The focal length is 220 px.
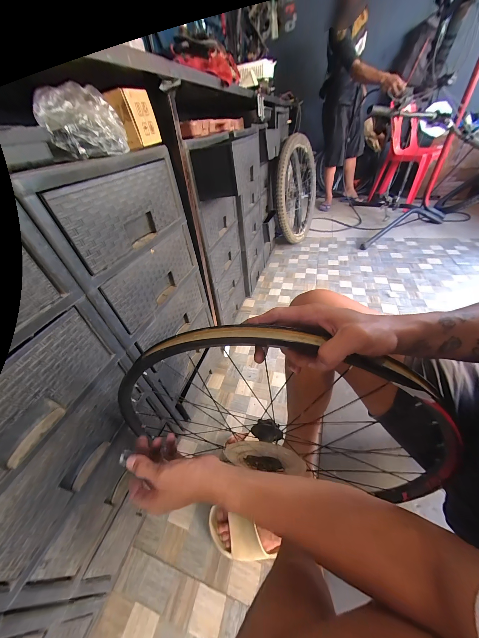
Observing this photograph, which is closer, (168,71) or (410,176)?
(168,71)

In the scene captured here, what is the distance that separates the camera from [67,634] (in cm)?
41.0

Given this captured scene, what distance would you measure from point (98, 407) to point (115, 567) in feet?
1.449

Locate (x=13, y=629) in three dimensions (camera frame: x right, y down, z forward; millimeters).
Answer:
(-340, 466, 323)

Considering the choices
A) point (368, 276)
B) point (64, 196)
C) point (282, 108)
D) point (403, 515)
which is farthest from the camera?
point (282, 108)

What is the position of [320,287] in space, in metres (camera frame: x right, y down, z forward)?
(0.485, -0.192, 1.296)

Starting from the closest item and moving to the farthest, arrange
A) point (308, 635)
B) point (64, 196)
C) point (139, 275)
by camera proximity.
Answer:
point (308, 635) < point (64, 196) < point (139, 275)

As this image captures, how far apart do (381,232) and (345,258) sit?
1.543ft

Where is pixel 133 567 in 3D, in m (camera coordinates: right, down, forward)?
(-0.264, 0.617, 0.534)

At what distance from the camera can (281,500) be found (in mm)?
278

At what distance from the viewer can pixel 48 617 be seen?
0.378 metres

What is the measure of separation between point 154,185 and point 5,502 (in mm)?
586

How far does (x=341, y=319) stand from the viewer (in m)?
0.232

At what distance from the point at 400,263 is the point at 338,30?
150.9 cm

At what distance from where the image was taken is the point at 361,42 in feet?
5.257

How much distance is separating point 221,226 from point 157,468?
83.9cm

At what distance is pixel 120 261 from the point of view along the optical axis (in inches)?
16.37

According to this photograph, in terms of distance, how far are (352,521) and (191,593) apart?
1.717ft

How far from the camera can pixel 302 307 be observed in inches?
9.98

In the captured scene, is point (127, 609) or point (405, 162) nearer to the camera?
point (127, 609)

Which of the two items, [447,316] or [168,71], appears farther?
[168,71]

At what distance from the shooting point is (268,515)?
268 mm

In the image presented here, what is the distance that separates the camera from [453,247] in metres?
1.503
